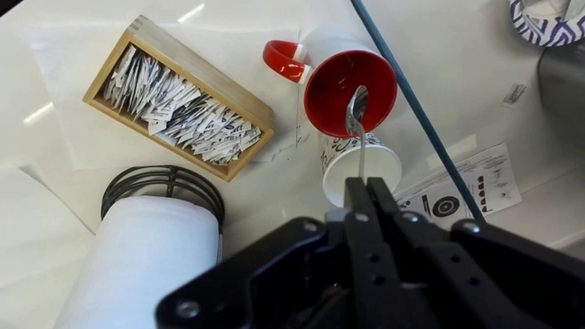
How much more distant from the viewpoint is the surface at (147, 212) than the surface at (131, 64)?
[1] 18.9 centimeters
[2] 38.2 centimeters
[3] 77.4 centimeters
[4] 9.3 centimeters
4
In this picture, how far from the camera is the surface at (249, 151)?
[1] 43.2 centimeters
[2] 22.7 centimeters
1
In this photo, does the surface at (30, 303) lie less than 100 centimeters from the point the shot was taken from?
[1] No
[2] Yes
2
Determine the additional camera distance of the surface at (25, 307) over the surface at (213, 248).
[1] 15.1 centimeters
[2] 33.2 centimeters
1
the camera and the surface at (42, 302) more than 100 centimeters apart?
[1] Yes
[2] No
2
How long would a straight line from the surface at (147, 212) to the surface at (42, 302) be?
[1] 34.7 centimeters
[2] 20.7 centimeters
1
